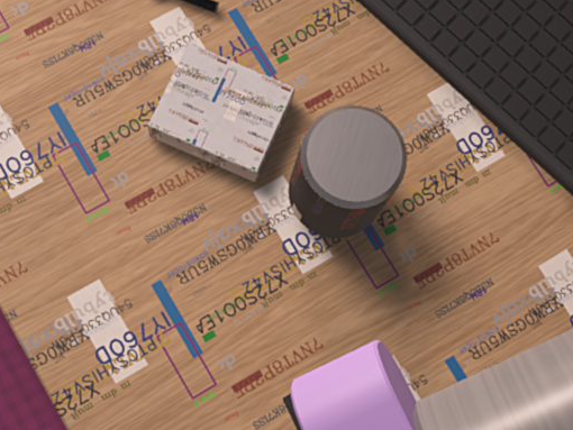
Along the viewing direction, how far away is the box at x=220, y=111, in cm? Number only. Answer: 78.6
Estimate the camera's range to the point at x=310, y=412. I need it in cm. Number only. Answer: 37.7
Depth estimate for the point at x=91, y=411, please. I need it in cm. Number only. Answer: 75.7
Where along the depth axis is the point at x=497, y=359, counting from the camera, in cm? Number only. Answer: 79.0
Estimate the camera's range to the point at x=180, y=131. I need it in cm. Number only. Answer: 78.0
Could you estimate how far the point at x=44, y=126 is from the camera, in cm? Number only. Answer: 80.2
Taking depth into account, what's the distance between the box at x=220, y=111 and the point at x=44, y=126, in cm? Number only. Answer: 14.0
